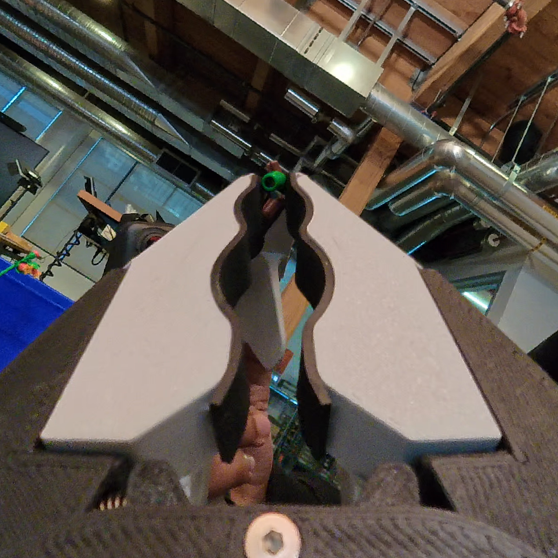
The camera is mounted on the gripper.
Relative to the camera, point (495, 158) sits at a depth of 129.7 inches.
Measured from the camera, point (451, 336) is 3.2 inches away.
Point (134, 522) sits 2.2 inches from the camera.
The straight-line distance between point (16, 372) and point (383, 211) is 176.7 inches.
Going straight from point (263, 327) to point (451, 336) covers 5.0 inches.
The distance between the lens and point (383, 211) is 172.7 inches.
